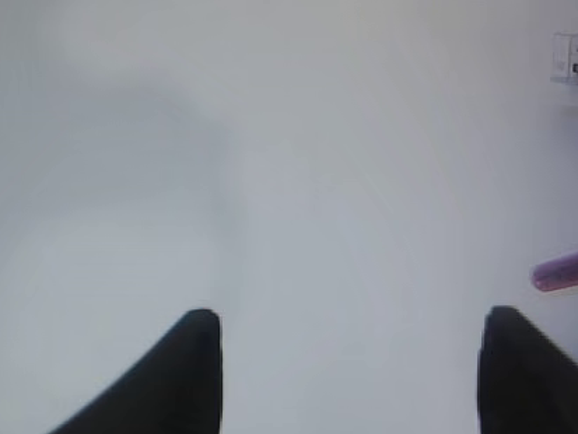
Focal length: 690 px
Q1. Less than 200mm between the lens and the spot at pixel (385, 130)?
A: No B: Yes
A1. A: No

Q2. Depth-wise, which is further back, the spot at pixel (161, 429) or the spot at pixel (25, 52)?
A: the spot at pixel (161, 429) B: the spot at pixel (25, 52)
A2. B: the spot at pixel (25, 52)

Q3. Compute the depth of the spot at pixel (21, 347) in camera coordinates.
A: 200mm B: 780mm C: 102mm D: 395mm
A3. D: 395mm

